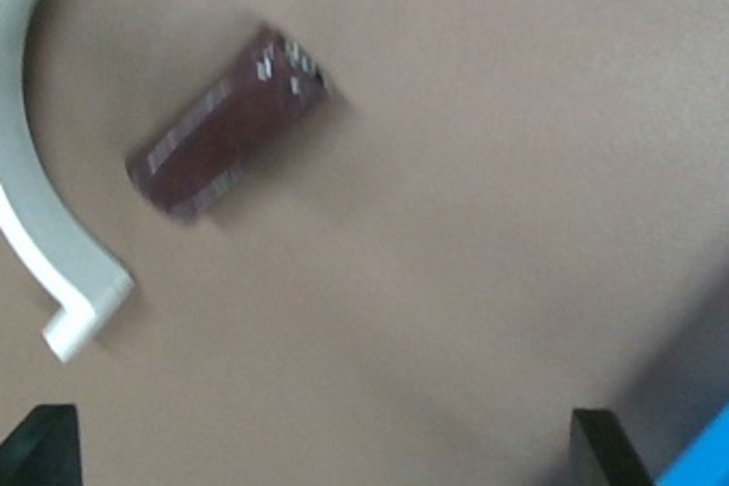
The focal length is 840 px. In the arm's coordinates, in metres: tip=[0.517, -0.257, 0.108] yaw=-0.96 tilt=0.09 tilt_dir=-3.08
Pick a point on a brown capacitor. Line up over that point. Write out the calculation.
Brown capacitor: at (272, 84)
Where the gripper would land: (362, 268)
Error right in the image ~ -0.022 m
Error up in the image ~ 0.064 m
Image right, in the arm's axes = (cos(yaw), sin(yaw)) = (cos(-0.96), sin(-0.96)) = (0.574, -0.819)
Image up, in the arm's axes = (-sin(yaw), cos(yaw)) = (0.819, 0.574)
Move = error right * image right + error up * image up = -0.022 * (0.574, -0.819) + 0.064 * (0.819, 0.574) = (0.040, 0.055) m
Target = tip + move = (0.517, -0.257) + (0.040, 0.055) = (0.557, -0.202) m
Length of the move = sqrt(0.040**2 + 0.055**2) = 0.068 m
Lined up already (within 0.02 m)? 0.068 >= 0.02, so no
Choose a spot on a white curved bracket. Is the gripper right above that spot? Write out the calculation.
White curved bracket: at (56, 248)
Where the gripper would land: (362, 268)
Error right in the image ~ -0.095 m
Error up in the image ~ 0.012 m
Image right, in the arm's axes = (cos(yaw), sin(yaw)) = (cos(-0.96), sin(-0.96)) = (0.574, -0.819)
Image up, in the arm's axes = (-sin(yaw), cos(yaw)) = (0.819, 0.574)
Move = error right * image right + error up * image up = -0.095 * (0.574, -0.819) + 0.012 * (0.819, 0.574) = (-0.045, 0.085) m
Target = tip + move = (0.517, -0.257) + (-0.045, 0.085) = (0.472, -0.172) m
Length of the move = sqrt((-0.045)**2 + 0.085**2) = 0.096 m
Lined up (within 0.02 m)? 0.096 >= 0.02, so no
